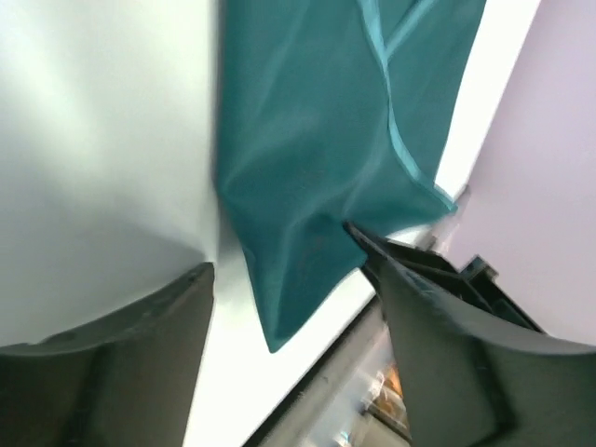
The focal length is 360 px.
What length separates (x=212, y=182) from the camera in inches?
5.34

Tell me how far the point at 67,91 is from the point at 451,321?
0.10m

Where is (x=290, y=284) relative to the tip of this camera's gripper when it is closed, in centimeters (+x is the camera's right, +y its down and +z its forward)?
(-0.4, 1.1, 2.8)

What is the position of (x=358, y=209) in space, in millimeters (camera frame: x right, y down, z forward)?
(37, -11, 231)

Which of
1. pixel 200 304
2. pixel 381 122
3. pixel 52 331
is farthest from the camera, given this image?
pixel 381 122

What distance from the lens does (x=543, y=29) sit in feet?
1.97

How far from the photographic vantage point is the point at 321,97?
0.531ft

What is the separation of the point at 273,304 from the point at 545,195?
2.415 feet

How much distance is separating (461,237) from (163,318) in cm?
85.8

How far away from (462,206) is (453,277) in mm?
629

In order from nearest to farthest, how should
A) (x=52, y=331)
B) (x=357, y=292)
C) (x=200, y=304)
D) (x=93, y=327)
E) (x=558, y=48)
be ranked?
(x=93, y=327) < (x=52, y=331) < (x=200, y=304) < (x=357, y=292) < (x=558, y=48)

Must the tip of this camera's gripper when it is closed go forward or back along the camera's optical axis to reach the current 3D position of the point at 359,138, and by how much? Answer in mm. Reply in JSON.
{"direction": "forward", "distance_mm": 49}

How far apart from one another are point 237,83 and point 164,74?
0.03 metres

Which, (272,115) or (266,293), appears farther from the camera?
(266,293)

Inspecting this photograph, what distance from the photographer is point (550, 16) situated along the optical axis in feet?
1.93

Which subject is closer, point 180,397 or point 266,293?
point 180,397

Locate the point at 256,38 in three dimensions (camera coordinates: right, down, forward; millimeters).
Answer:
(-15, -61, 118)

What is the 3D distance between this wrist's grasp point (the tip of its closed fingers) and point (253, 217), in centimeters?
2.9

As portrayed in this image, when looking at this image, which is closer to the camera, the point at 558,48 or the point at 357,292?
the point at 357,292

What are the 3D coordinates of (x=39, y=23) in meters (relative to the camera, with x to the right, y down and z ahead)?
(-0.052, -0.041, 0.072)

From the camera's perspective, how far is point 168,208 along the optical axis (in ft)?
0.40

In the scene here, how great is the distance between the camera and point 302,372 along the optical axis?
1.151 feet

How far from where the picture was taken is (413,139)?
25.6 cm

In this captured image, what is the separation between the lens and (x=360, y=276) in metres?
0.37

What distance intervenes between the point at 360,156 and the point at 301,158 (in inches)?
1.91

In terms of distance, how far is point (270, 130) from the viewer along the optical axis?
0.14m

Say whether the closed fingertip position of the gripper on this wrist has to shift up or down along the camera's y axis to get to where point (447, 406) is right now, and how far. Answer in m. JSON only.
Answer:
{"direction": "down", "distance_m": 0.025}
